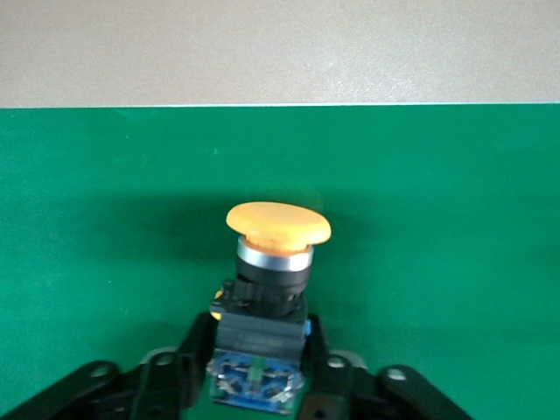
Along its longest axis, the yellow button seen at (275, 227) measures 3.8 centimeters.
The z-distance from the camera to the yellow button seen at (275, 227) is 12.0 centimeters.
